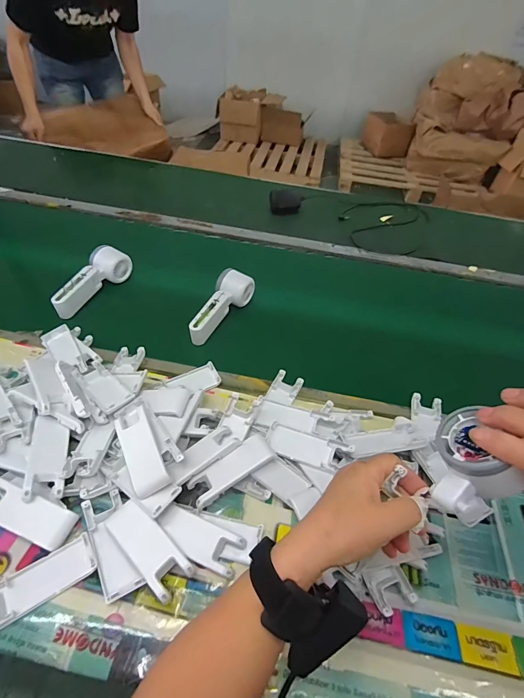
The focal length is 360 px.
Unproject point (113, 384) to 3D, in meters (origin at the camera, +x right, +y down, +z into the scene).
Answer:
(-0.204, 0.049, 0.496)

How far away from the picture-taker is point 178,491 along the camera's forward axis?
0.38m

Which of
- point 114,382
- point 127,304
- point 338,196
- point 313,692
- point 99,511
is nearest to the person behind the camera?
point 313,692

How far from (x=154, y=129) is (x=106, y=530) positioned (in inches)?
72.77

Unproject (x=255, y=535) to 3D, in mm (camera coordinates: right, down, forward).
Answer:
(-7, 197, 380)

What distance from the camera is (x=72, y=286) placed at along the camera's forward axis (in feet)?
2.03

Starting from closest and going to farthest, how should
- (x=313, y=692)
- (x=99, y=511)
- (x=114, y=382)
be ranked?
(x=313, y=692) < (x=99, y=511) < (x=114, y=382)

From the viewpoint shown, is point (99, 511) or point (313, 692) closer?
point (313, 692)

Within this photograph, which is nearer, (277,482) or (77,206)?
(277,482)

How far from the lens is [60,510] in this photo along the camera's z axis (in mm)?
387

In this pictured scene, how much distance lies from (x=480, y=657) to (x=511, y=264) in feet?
2.81

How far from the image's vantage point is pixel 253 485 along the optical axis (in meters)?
0.42

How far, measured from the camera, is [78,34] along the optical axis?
5.189ft

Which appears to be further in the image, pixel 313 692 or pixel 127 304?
pixel 127 304

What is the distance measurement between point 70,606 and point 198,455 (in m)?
0.18

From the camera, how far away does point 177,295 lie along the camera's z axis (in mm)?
725

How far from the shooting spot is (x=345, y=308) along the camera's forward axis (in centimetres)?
76.0

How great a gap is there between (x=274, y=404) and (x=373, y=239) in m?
0.58

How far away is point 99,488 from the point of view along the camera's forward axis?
0.40m

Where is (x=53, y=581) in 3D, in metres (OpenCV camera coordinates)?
(-0.200, 0.223, 0.347)

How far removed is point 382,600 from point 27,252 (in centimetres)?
114.2

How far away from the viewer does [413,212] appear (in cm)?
98.0

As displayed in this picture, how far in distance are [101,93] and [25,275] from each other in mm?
1403
